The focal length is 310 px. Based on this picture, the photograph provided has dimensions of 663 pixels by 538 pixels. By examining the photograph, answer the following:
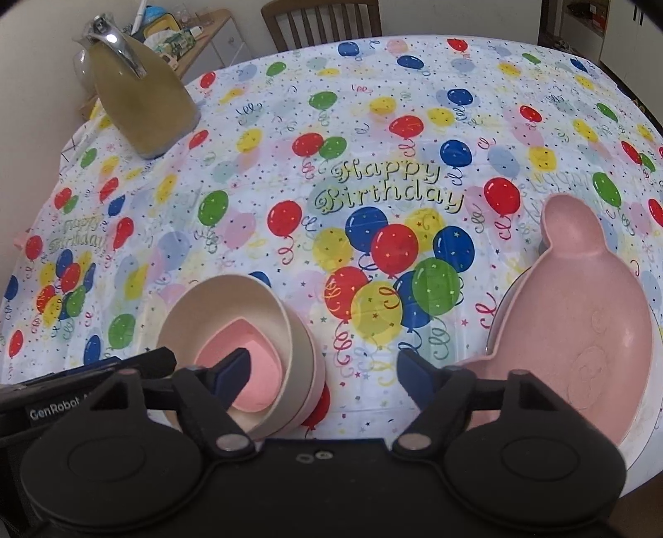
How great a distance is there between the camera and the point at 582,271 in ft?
0.635

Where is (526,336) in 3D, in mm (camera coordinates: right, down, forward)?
(145, 39, 185)

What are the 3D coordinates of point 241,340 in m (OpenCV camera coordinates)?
(-0.061, 0.043, 0.220)

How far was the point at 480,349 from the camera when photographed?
228mm

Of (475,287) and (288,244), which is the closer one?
(475,287)

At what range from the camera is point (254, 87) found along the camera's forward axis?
47.9 cm

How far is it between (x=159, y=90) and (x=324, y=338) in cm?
46.0

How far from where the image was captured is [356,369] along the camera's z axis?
9.78 inches

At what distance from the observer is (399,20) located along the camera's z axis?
2.873 feet

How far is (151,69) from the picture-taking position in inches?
13.39

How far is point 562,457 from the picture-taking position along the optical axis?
0.041m

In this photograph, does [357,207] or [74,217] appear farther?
[74,217]

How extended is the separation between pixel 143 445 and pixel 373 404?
0.210 m

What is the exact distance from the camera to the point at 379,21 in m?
0.787

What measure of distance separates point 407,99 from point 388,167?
0.149m

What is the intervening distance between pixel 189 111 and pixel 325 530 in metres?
0.585

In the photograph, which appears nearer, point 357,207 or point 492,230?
point 492,230

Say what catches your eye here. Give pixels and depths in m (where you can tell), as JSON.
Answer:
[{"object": "balloon-print birthday cloth", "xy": [373, 186], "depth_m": 0.322}, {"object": "gold jug", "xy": [140, 99], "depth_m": 0.361}, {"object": "grey plate", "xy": [503, 306]}, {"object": "pink bear-shaped plate", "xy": [580, 331], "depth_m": 0.189}, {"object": "wooden chair", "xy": [323, 16], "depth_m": 0.865}]
